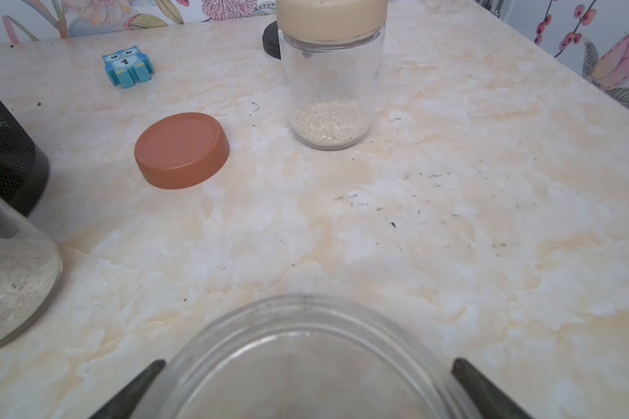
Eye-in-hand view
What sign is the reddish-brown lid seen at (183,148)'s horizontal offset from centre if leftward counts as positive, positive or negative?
Positive
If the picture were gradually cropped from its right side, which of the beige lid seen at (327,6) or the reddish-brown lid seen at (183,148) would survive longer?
The reddish-brown lid
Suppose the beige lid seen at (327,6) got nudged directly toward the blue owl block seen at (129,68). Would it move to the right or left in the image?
Left
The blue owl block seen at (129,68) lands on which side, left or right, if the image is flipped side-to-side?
Right
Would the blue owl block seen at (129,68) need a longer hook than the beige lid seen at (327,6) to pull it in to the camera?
Yes
